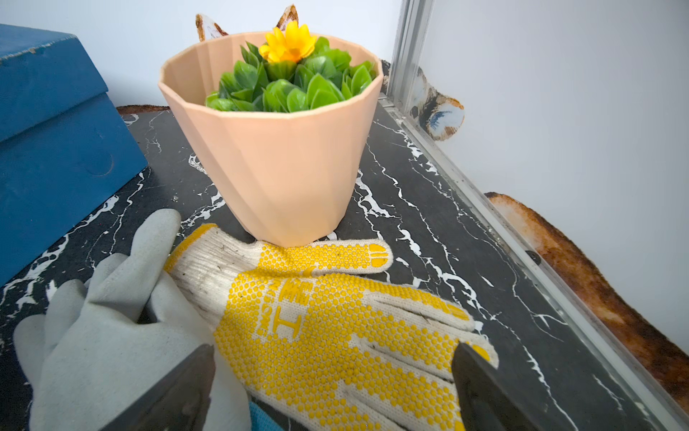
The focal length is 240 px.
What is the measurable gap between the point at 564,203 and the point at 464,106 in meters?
0.172

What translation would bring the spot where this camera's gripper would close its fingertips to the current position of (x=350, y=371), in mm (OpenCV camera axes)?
(9, 36, 52)

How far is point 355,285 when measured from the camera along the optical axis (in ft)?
0.549

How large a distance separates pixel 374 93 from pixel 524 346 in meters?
0.185

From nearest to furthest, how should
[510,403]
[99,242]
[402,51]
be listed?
[510,403]
[99,242]
[402,51]

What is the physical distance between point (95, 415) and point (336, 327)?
12.7 centimetres

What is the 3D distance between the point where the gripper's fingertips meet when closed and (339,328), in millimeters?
64

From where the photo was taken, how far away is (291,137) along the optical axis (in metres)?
0.119

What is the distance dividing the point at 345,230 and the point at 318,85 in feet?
0.412

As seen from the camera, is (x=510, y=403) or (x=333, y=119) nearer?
(x=510, y=403)

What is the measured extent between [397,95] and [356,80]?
349mm

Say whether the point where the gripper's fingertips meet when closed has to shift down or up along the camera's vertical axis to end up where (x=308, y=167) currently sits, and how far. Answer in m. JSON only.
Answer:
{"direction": "up", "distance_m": 0.078}

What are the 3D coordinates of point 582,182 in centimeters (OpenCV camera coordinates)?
(23.1, -3.1, 22.4)

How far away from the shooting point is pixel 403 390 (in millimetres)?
141

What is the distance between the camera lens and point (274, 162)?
13.1cm

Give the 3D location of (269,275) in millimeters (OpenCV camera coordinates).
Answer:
(-50, 41, 185)

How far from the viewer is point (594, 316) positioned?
22.7 centimetres

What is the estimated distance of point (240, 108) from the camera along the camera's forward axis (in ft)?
0.450

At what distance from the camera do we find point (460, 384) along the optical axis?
91 millimetres

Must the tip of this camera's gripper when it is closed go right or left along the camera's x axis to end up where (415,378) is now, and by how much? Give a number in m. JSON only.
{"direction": "right", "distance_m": 0.048}

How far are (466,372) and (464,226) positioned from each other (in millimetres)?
172

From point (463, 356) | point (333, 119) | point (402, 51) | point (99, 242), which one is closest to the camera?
point (463, 356)

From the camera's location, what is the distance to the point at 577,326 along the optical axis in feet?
0.574

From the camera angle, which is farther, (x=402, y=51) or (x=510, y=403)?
(x=402, y=51)

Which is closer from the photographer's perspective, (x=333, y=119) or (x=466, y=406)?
(x=466, y=406)

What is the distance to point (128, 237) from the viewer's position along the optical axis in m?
0.216

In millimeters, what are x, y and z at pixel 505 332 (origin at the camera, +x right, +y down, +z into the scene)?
(122, 75, 171)
